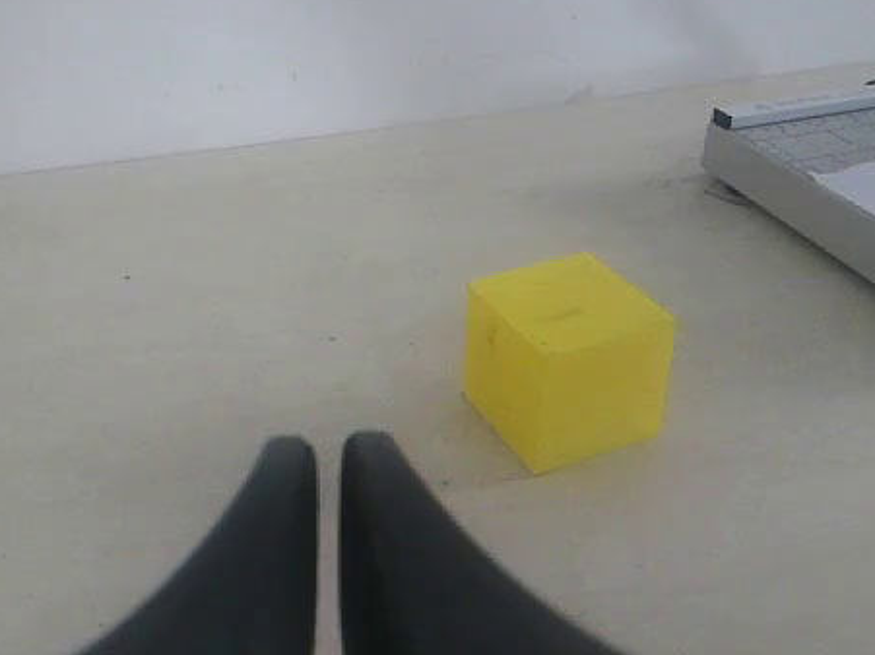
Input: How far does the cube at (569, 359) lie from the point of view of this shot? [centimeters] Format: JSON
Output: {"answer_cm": 36.1}
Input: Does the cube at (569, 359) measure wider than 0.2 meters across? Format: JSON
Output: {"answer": false}
